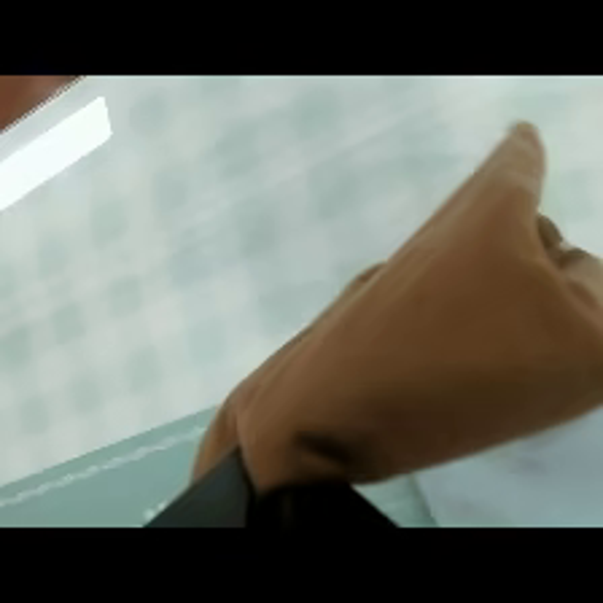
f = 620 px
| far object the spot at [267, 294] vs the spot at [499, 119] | spot at [267, 294] |
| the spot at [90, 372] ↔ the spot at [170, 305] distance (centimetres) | 12.2 |
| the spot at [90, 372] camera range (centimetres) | 65.2 |
